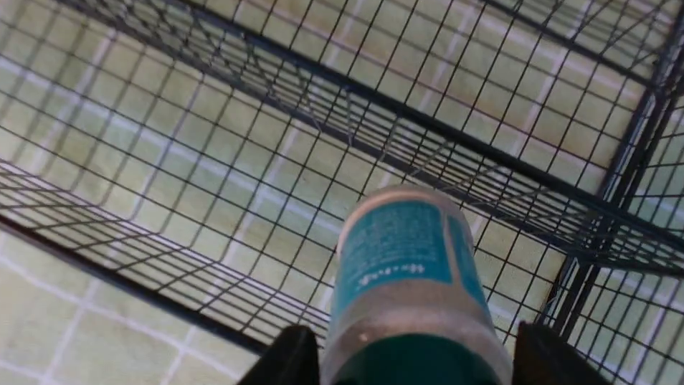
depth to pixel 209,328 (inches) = 7.2
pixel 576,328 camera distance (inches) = 11.8
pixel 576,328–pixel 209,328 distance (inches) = 7.5
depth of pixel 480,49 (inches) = 12.1
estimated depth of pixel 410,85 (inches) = 12.1
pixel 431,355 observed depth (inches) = 3.8
